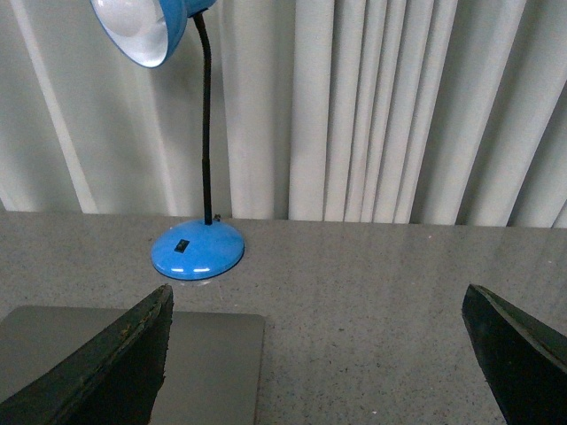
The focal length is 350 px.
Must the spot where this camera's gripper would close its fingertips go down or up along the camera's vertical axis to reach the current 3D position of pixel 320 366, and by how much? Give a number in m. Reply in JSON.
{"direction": "down", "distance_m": 0.137}

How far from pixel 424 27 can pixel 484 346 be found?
1.534 ft

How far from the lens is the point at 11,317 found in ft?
1.37

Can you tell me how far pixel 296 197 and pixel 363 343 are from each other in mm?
289

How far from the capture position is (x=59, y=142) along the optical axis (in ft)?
2.03

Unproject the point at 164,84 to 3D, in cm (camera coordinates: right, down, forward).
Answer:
(-17.9, -19.7, 52.4)

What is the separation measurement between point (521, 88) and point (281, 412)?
546 millimetres

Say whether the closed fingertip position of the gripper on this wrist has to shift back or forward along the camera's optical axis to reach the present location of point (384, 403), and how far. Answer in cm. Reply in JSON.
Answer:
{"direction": "forward", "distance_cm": 24.0}

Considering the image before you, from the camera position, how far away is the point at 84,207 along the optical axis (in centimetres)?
64.8

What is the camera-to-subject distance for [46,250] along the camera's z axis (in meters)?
0.55

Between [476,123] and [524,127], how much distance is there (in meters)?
0.08

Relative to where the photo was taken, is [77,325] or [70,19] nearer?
[77,325]

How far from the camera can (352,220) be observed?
635 millimetres

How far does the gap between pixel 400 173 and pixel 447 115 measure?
0.12 meters

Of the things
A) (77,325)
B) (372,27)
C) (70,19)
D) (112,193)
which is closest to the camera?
(77,325)

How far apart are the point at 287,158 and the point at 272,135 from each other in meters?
0.06

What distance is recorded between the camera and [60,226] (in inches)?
24.09

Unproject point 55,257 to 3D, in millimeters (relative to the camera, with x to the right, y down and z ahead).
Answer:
(-351, 62, 536)

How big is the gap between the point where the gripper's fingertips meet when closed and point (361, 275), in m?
0.42

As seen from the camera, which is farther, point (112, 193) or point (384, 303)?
point (112, 193)

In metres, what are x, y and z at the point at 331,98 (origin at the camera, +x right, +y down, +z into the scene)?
(0.069, -0.172, 0.512)

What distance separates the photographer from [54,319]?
417 millimetres

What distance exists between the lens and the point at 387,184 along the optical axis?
0.59 metres

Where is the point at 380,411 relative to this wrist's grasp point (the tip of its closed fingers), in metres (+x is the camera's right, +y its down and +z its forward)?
(0.084, 0.163, 0.233)

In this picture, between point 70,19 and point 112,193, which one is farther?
point 112,193

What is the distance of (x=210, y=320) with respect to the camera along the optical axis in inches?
16.45

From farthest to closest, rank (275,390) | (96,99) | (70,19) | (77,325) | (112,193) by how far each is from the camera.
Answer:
(112,193) → (96,99) → (70,19) → (77,325) → (275,390)
